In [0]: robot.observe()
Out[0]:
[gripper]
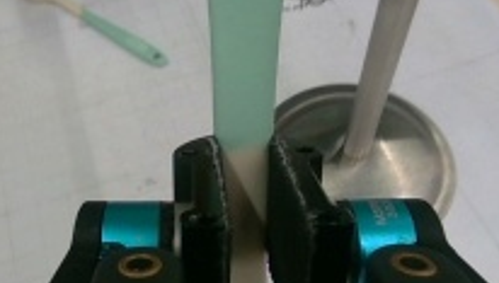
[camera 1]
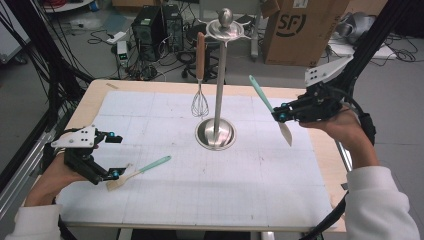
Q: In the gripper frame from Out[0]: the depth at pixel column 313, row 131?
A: Relative to the camera, pixel column 313, row 131 sits at a depth of 415 millimeters.
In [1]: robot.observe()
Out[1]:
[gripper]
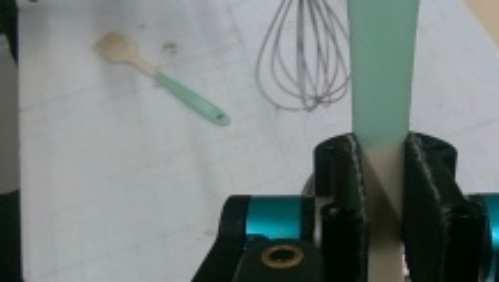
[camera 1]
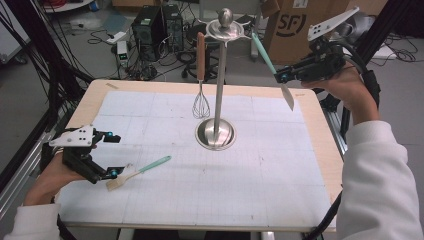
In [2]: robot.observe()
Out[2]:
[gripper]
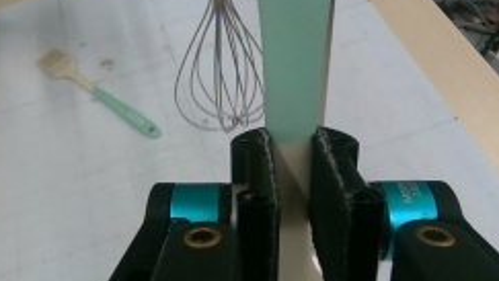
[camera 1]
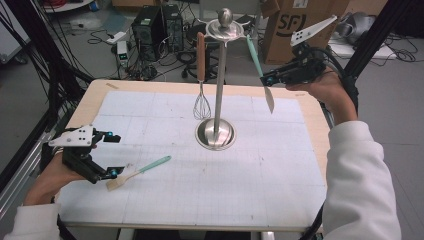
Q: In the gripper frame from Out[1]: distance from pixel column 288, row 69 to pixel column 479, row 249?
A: The real-world distance between pixel column 288, row 69 and pixel column 479, row 249 is approximately 475 millimeters.
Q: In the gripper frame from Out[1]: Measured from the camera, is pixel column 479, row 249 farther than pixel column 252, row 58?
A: no
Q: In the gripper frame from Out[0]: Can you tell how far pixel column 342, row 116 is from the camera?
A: Pixel column 342, row 116 lies at roughly 424 millimeters from the camera.
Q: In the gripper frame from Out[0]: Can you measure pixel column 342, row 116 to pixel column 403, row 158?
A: The 3D distance between pixel column 342, row 116 and pixel column 403, row 158 comes to 56 millimeters.
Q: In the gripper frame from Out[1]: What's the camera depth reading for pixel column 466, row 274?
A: The distance from the camera to pixel column 466, row 274 comes out to 73 millimeters.
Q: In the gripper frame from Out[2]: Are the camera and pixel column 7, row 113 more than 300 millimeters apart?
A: yes
